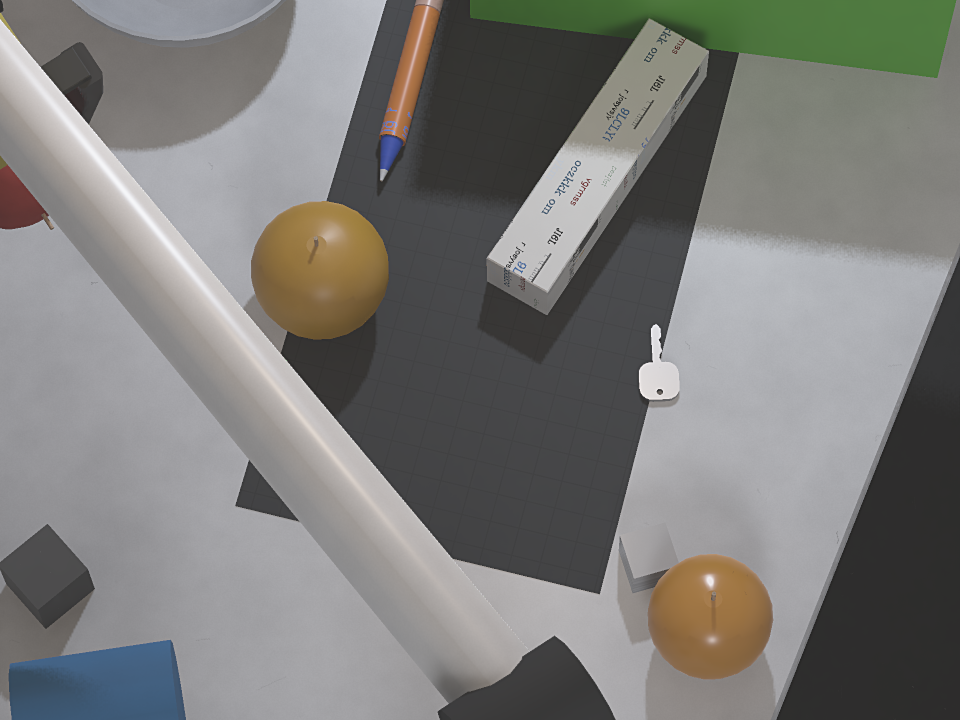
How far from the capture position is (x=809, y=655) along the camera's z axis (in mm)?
2887

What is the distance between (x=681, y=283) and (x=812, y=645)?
735 mm

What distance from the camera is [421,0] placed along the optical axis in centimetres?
228.2

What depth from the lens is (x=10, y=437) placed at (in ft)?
7.19

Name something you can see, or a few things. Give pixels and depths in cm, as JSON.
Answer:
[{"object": "cube", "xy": [46, 576], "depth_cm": 211.9}, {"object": "block", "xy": [647, 556], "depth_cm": 213.0}]

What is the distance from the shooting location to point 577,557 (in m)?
2.16

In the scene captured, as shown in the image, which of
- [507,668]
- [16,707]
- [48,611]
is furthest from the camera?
[48,611]

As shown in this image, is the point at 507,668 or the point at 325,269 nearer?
the point at 507,668

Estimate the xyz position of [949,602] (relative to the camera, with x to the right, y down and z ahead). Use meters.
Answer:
(0.380, 0.197, 2.903)

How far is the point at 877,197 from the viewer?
2.25m

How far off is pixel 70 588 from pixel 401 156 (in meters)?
0.35

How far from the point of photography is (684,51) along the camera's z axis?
88.29 inches

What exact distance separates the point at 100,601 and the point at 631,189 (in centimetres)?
42.1

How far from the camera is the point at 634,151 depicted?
2.22 metres

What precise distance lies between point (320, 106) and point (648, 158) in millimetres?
211

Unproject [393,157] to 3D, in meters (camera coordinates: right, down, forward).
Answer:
(-0.054, -0.127, 2.247)

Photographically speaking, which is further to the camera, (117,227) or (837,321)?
(837,321)

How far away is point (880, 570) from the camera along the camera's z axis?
2.91 m
